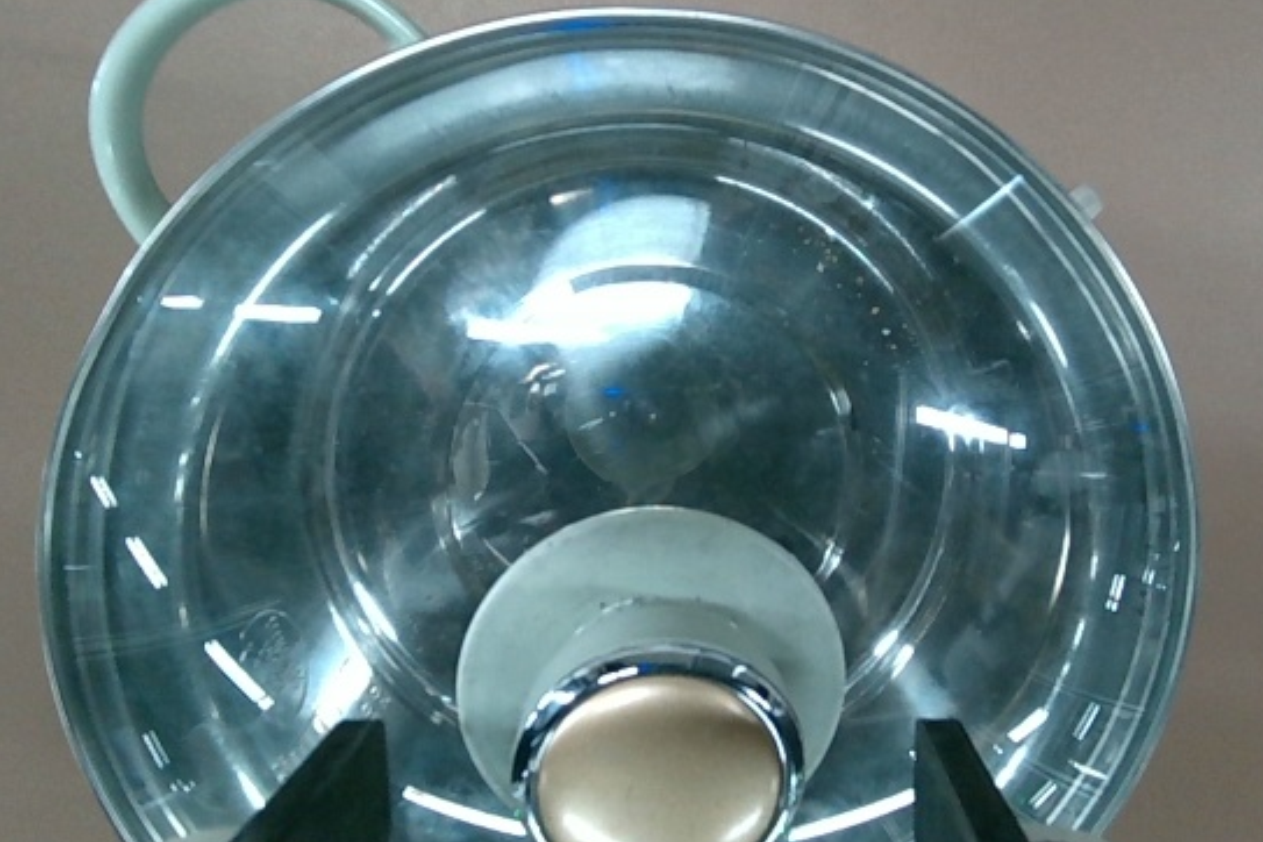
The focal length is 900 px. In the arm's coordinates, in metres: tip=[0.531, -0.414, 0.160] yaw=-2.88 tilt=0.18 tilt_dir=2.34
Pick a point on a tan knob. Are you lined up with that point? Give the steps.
Tan knob: pixel (659, 773)
Going straight down, the gripper lands at: (653, 739)
Offset right in the image ~ 0.000 m
Offset up in the image ~ 0.015 m, after correcting for the viewing angle (in raw pixels, the point is below the landing spot)
Image right, in the arm's axes = (cos(yaw), sin(yaw)) = (cos(-2.88), sin(-2.88)) = (-0.966, -0.259)
Image up, in the arm's axes = (-sin(yaw), cos(yaw)) = (0.259, -0.966)
Move = offset right * image right + offset up * image up = 0.000 * (-0.966, -0.259) + 0.015 * (0.259, -0.966) = (0.004, -0.014) m
Target = tip + move = (0.531, -0.414) + (0.004, -0.014) = (0.535, -0.428) m
Length of the move = sqrt(0.004**2 + (-0.014)**2) = 0.015 m
Lined up (within 0.02 m)? 0.015 < 0.02, so yes
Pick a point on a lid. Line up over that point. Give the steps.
Lid: pixel (566, 270)
Going straight down, the gripper lands at: (653, 739)
Offset right in the image ~ -0.016 m
Offset up in the image ~ 0.078 m
Image right, in the arm's axes = (cos(yaw), sin(yaw)) = (cos(-2.88), sin(-2.88)) = (-0.966, -0.259)
Image up, in the arm's axes = (-sin(yaw), cos(yaw)) = (0.259, -0.966)
Move = offset right * image right + offset up * image up = -0.016 * (-0.966, -0.259) + 0.078 * (0.259, -0.966) = (0.036, -0.071) m
Target = tip + move = (0.531, -0.414) + (0.036, -0.071) = (0.567, -0.485) m
Length of the move = sqrt(0.036**2 + (-0.071)**2) = 0.080 m
Lined up before moving (within 0.02 m)? 0.080 >= 0.02, so no
